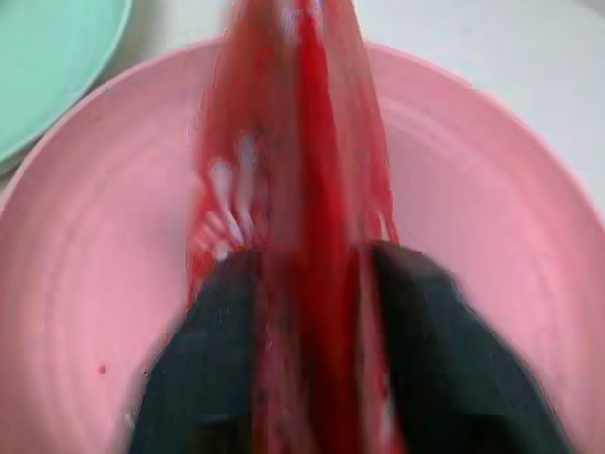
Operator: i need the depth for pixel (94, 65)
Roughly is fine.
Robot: Approximately 19 centimetres
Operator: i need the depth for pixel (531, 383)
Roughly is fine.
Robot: Approximately 7 centimetres
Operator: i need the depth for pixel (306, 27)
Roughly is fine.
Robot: Approximately 9 centimetres
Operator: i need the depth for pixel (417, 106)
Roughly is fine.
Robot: Approximately 21 centimetres
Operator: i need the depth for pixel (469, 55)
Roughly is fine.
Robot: Approximately 25 centimetres
